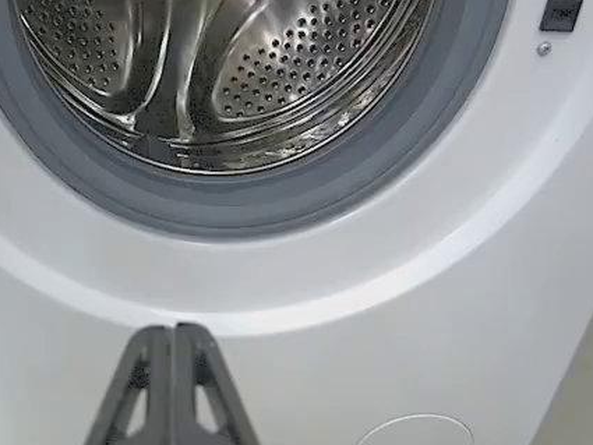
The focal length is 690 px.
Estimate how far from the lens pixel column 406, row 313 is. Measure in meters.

0.550 m

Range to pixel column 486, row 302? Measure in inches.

21.8 in

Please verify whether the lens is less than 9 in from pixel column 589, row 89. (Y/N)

N

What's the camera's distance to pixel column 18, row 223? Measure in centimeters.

48.2 cm

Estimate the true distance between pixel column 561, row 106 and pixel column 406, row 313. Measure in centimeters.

18.1 cm

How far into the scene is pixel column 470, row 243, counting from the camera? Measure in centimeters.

52.8 cm

